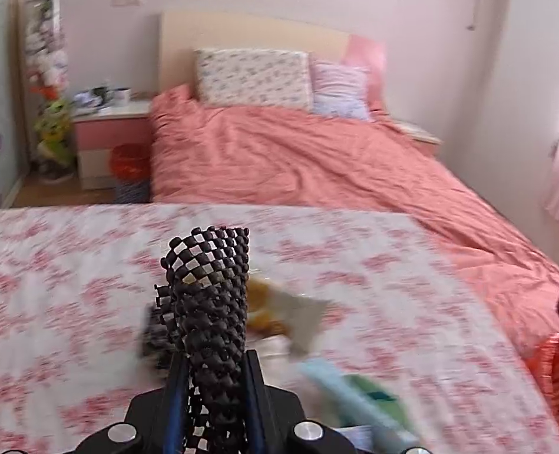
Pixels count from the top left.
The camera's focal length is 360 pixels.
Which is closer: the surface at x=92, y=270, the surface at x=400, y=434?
the surface at x=400, y=434
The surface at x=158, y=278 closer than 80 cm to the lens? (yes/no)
yes
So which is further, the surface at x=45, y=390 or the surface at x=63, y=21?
the surface at x=63, y=21
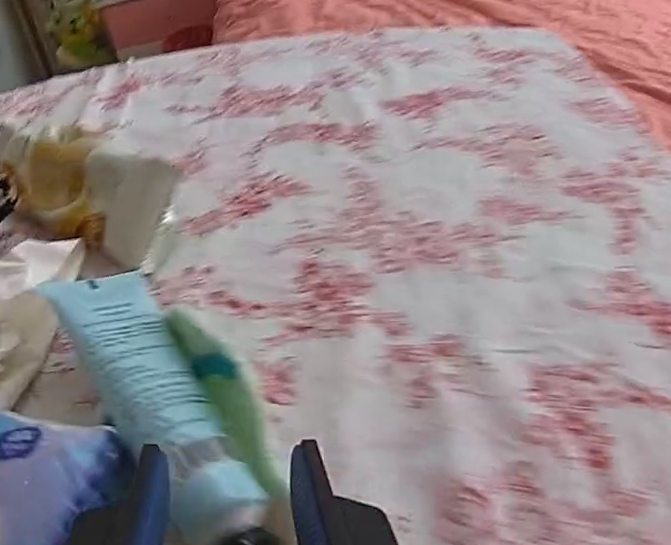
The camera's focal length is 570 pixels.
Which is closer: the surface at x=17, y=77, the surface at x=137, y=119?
the surface at x=137, y=119
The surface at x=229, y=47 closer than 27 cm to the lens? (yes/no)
no
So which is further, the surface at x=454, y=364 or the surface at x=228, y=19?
the surface at x=228, y=19
